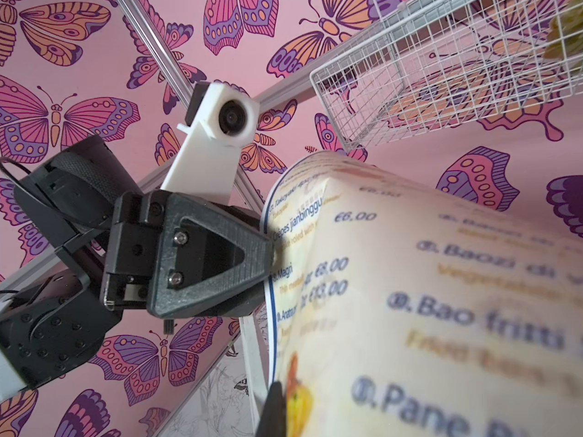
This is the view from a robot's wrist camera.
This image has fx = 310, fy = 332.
<question>How far is pixel <476, 147> from where the picture was taken? I need it in metres. Roughly is fine.</question>
<answer>About 0.43 metres</answer>
<question>How far is pixel <74, 395> from where the picture was taken? I need it in metres. Roughly is fine.</question>
<answer>About 0.61 metres</answer>
<question>How far is pixel <189, 313> from where the picture was taken? I need it in metres. Roughly is fine.</question>
<answer>About 0.16 metres</answer>
<question>How far is pixel <134, 13> from where the picture was taken? I need it in metres. Roughly is fine.</question>
<answer>About 0.68 metres</answer>
<question>How far is pixel <128, 401> from where the picture was taken? I need it in metres. Roughly is fine.</question>
<answer>About 0.67 metres</answer>
